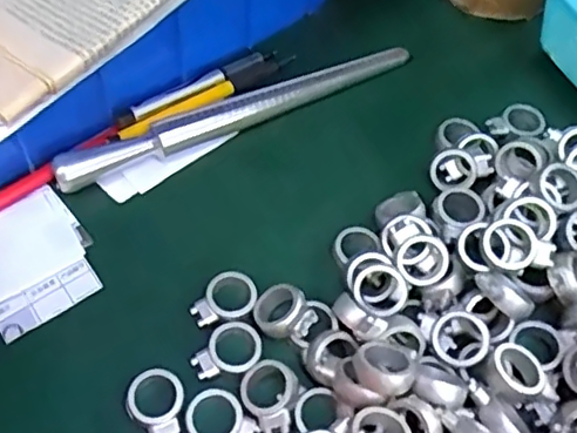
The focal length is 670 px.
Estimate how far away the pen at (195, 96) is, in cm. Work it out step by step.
Edge pixels: (115, 132), (293, 55)
Physical size across the view: about 12.2 cm
Apparent size = sqrt((293 - 115)^2 + (132 - 55)^2) = 194 px
Distance from the camera = focal length * physical size / apparent size = 670 * 12.2 / 194 = 42.1 cm
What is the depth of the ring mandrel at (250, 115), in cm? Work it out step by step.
Edge pixels: (55, 178), (405, 50)
Physical size across the view: about 23.1 cm
Apparent size = sqrt((405 - 55)^2 + (178 - 50)^2) = 373 px
Distance from the camera = focal length * physical size / apparent size = 670 * 23.1 / 373 = 41.5 cm
